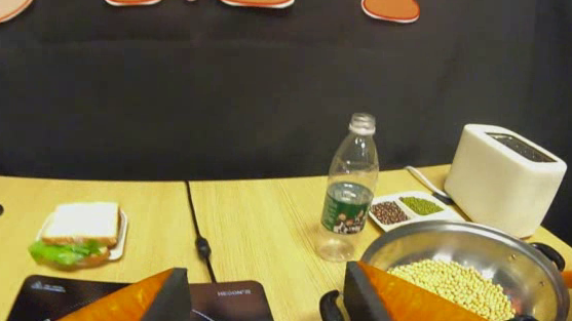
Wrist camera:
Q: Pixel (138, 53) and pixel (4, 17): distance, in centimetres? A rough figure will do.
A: 30 cm.
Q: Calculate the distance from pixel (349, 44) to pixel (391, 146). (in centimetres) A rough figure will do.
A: 28 cm.
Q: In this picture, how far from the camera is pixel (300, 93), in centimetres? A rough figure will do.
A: 62 cm.
